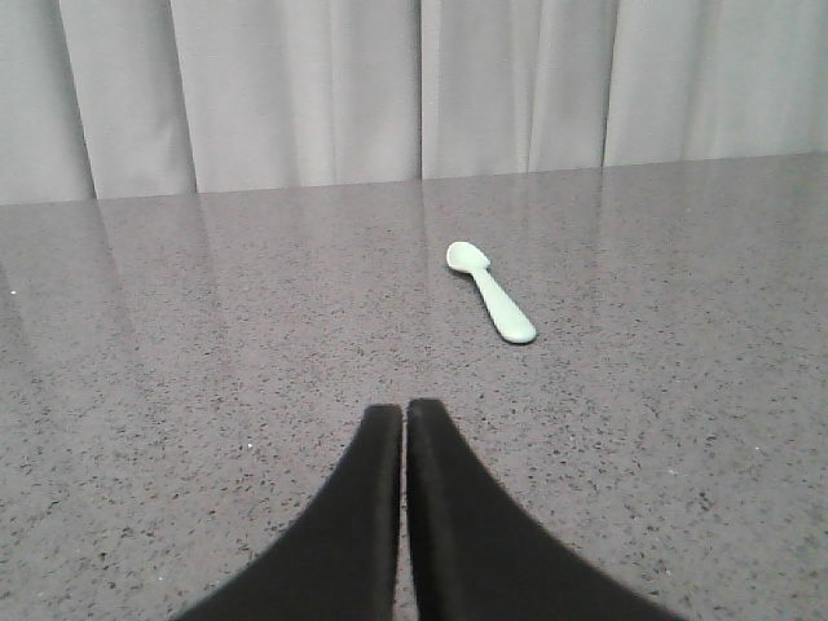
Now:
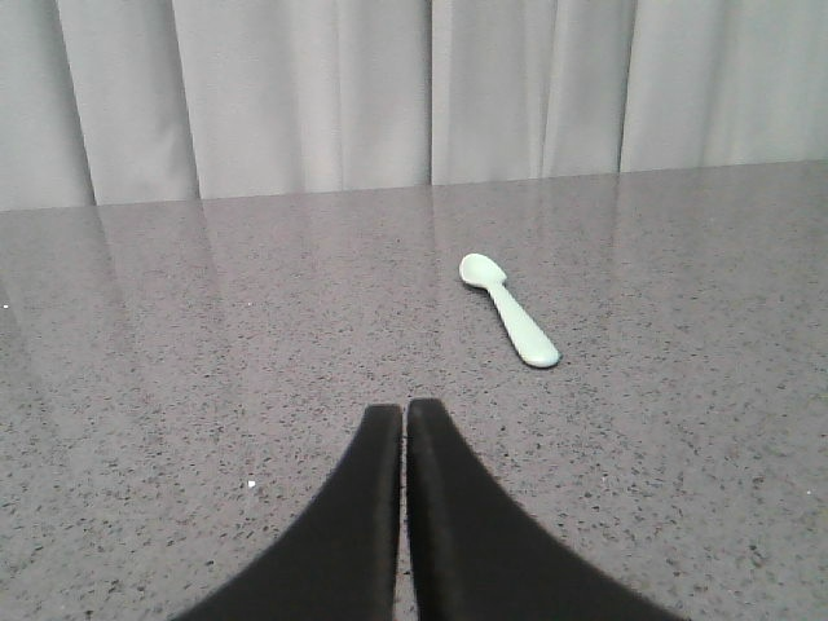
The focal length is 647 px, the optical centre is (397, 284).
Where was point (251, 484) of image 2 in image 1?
[249, 446]
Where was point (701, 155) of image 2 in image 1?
[682, 150]
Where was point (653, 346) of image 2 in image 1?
[625, 324]
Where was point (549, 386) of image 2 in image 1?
[525, 359]
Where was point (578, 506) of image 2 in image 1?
[547, 461]
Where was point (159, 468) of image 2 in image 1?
[164, 434]
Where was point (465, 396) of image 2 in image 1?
[447, 369]
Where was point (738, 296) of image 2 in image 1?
[706, 280]
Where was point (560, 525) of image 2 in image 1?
[530, 477]
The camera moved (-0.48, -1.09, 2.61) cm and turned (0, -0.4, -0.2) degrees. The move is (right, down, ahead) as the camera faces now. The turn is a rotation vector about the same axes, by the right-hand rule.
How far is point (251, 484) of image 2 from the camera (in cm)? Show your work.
Same point in image 1: (249, 446)
Lens distortion: small
Without the rotation = (249, 446) rotated by (0, 0.4, 0.2) degrees = (253, 445)
Shift in y = 445 − 484 = -39 px
Pixels from centre = 445 − 284 = 161 px
Depth = (focal length × move down − pixels from centre × move ahead) / shift = (647 × (-1.09) − 161 × 2.61) / (-39) = (-705.23 − 420.21) / (-39) = -1125.44 / (-39) = 28.9 cm
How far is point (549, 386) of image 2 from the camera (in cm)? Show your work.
Same point in image 1: (525, 359)
Lens distortion: small
Without the rotation = (525, 359) rotated by (0, 0.4, 0.2) degrees = (529, 360)
Shift in y = 360 − 386 = -26 px
Pixels from centre = 360 − 284 = 76 px
Depth = (focal length × move down − pixels from centre × move ahead) / shift = (647 × (-1.09) − 76 × 2.61) / (-26) = (-705.23 − 198.36) / (-26) = -903.59 / (-26) = 34.8 cm
